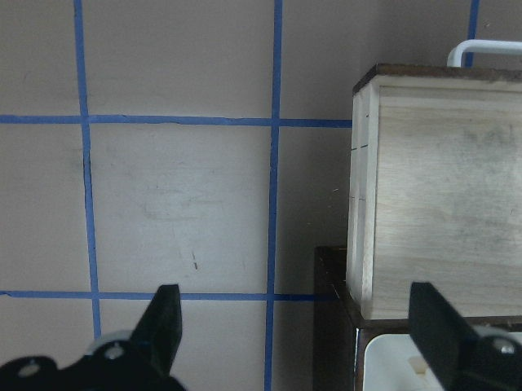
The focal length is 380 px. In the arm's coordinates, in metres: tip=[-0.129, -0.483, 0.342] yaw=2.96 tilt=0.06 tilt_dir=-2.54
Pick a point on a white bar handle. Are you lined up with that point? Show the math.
White bar handle: pixel (471, 45)
Where the gripper would land: (272, 180)
Offset right in the picture ≈ 0.179 m
Offset up in the picture ≈ 0.138 m
Picture right, in the arm's axes = (cos(yaw), sin(yaw)) = (cos(2.96), sin(2.96)) = (-0.984, 0.181)
Picture up, in the arm's axes = (-sin(yaw), cos(yaw)) = (-0.181, -0.984)
Move = offset right × picture right + offset up × picture up = 0.179 × (-0.984, 0.181) + 0.138 × (-0.181, -0.984) = (-0.201, -0.103) m
Goal = tip + move = (-0.129, -0.483) + (-0.201, -0.103) = (-0.330, -0.586) m
Length of the move = √((-0.201)² + (-0.103)²) = 0.226 m
Lined up (within 0.02 m)? 0.226 ≥ 0.02, so no
